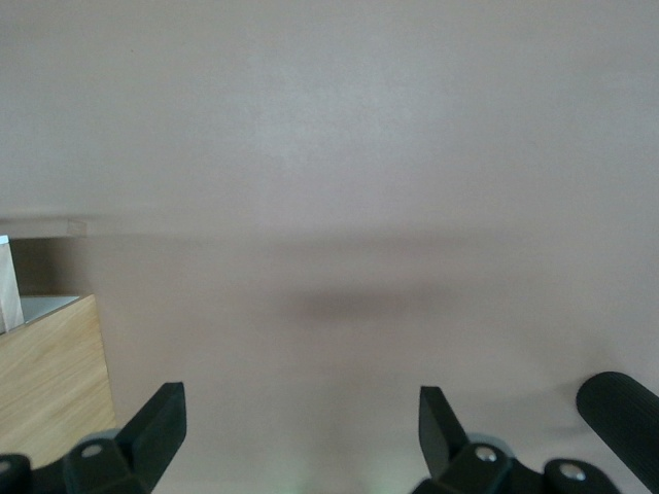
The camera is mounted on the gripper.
> Tell me the distance from the camera to the black cylinder at (624,412). Give it in cm.
51.6
> the depth at the point at (269,427)? Give it in cm.
63.7
> Is the gap between the camera and the cabinet at (51,380) smaller than 100 centimetres?
yes
> Find the real distance, not the image one, between the black cylinder at (624,412) and the cabinet at (51,380). Give it in cm.
74.9
> Estimate how far from the lens the point at (624,443) is. Give it in cm.
49.9
